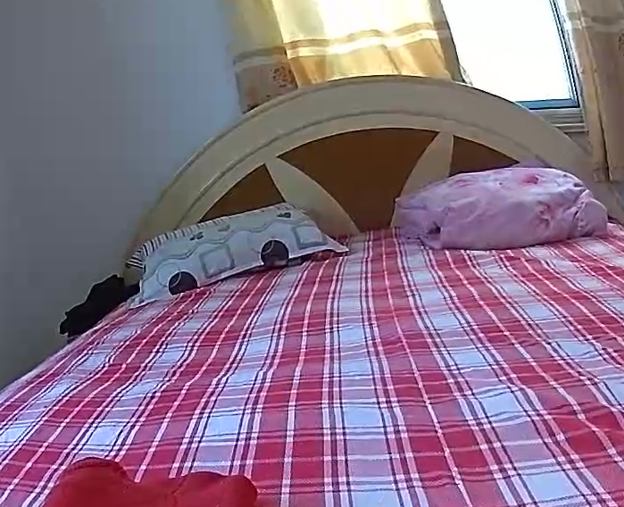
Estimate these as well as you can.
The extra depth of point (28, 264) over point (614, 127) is 0.36 m.
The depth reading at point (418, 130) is 1.86 m.
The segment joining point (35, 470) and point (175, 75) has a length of 1.73 m.
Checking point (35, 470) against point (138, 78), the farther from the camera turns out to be point (138, 78).
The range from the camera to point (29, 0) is 1.98 m.
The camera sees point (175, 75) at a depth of 1.99 m.
